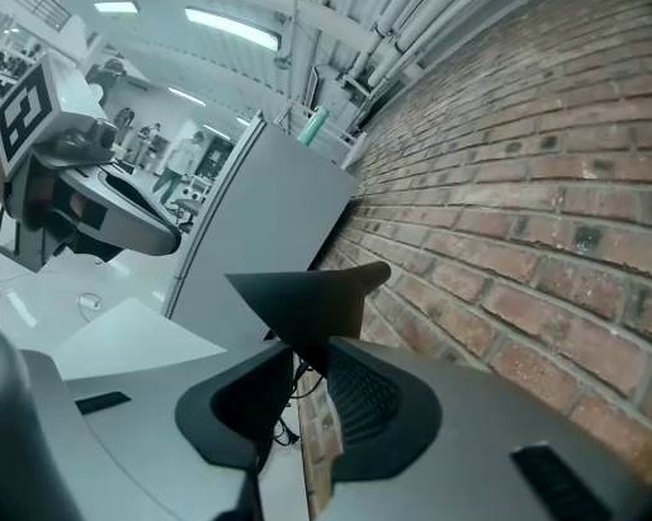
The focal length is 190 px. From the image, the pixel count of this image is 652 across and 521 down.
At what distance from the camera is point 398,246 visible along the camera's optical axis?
490 millimetres

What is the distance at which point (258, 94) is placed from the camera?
2450 mm

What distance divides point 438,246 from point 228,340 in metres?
1.01

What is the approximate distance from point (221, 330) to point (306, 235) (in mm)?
644

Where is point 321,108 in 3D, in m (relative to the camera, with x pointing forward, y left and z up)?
(0.713, 0.015, 0.685)

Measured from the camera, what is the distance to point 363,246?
0.67m

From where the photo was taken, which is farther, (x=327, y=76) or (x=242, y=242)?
(x=327, y=76)

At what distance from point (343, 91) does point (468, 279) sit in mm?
2031

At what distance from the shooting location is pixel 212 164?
4.06 meters

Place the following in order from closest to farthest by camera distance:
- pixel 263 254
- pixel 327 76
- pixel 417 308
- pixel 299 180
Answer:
pixel 417 308, pixel 299 180, pixel 263 254, pixel 327 76

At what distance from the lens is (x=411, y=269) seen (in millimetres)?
414

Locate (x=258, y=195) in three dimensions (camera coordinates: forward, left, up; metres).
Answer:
(0.737, 0.282, 0.266)

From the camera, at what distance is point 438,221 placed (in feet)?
1.31

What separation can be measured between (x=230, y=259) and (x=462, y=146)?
36.53 inches

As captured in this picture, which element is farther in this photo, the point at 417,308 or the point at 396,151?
the point at 396,151

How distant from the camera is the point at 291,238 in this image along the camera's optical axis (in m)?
0.82

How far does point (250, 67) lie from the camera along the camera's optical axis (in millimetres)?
1856

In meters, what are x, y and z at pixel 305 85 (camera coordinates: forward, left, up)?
(1.912, 0.255, 2.274)

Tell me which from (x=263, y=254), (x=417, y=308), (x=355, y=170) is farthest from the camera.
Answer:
(x=355, y=170)

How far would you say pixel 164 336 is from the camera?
16.25 inches

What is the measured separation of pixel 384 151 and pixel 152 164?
553.0cm

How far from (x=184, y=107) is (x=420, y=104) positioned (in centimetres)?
547.0
